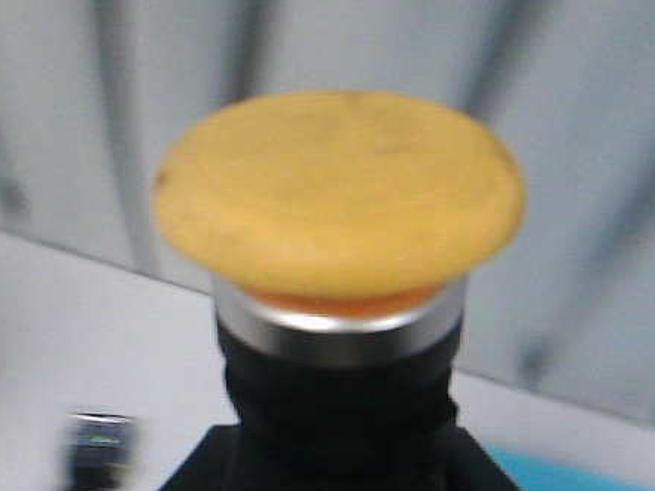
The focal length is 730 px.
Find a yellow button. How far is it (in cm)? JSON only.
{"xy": [307, 194], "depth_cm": 8.3}
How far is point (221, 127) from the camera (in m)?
0.095
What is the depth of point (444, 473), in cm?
10.1
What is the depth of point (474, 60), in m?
0.366
